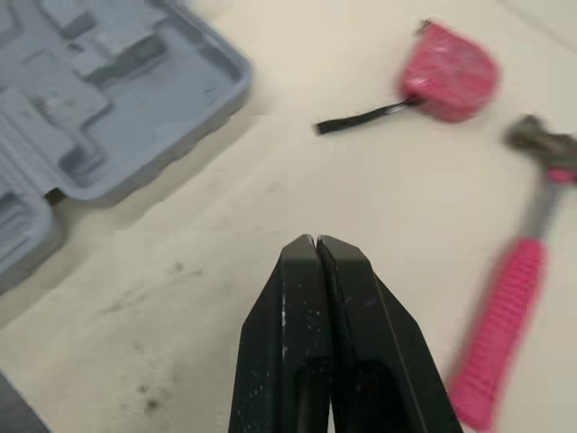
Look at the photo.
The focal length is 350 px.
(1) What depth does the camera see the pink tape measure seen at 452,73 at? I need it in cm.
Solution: 21.5 centimeters.
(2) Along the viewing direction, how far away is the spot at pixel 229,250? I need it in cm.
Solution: 18.0 centimeters.
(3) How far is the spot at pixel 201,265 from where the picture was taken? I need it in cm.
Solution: 17.7 centimeters.
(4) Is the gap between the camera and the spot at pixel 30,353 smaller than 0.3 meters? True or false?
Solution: True.
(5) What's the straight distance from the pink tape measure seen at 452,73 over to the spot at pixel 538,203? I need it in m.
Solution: 0.093 meters.
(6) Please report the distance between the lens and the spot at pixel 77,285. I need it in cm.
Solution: 16.8 centimeters.
